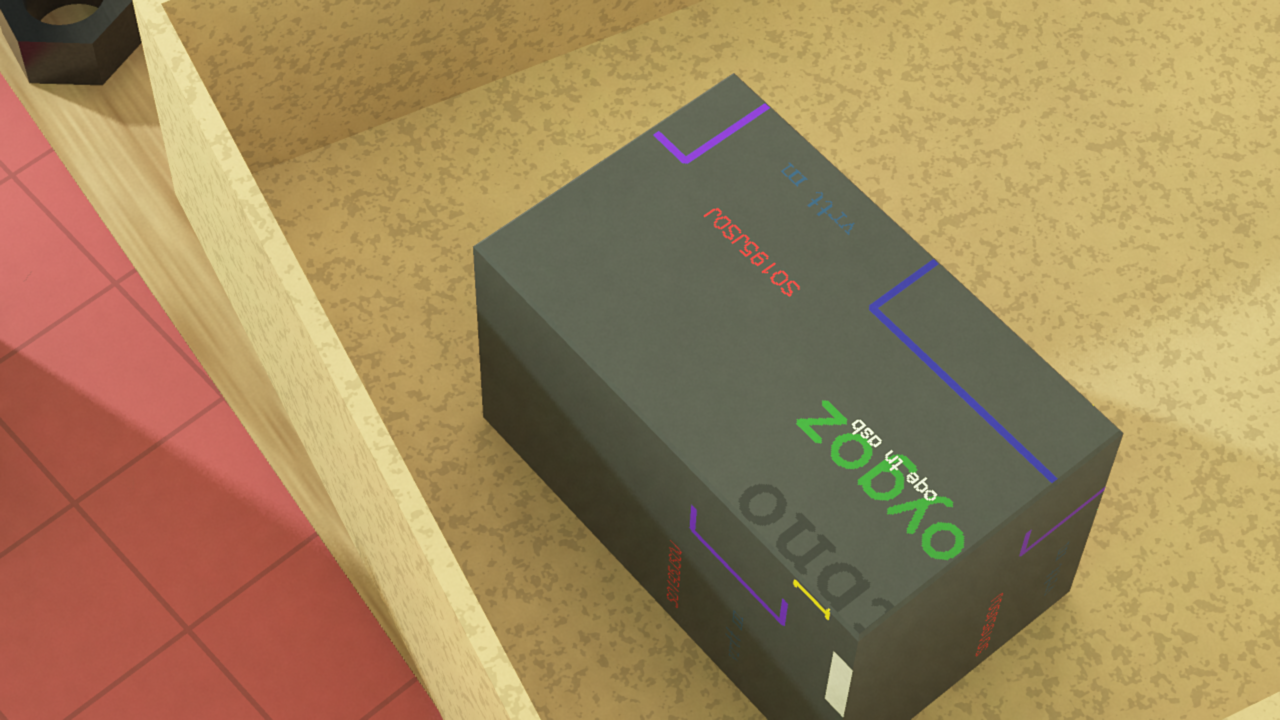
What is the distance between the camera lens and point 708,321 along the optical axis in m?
0.55

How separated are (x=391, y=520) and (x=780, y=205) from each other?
4.19 inches

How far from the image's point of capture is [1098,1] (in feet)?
2.25

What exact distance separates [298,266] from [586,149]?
0.13 meters

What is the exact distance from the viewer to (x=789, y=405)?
535 mm

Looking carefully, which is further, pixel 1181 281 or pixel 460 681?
pixel 1181 281

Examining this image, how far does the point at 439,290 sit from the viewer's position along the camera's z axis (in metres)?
0.63

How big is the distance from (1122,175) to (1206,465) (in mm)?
83

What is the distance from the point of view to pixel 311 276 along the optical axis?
24.98 inches

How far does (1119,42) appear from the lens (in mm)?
678

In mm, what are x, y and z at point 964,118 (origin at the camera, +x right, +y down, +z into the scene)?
(81, -61, 664)

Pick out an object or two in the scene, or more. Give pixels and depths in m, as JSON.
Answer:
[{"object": "box", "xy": [786, 415], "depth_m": 0.533}]

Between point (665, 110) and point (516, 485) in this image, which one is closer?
point (516, 485)

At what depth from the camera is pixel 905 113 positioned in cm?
66.4

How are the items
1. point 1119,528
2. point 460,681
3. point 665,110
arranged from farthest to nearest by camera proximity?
point 665,110 > point 1119,528 > point 460,681

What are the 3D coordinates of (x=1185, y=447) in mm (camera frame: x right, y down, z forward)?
(127, 20, 614)

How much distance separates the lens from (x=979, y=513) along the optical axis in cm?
52.2

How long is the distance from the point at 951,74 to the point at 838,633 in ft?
0.68
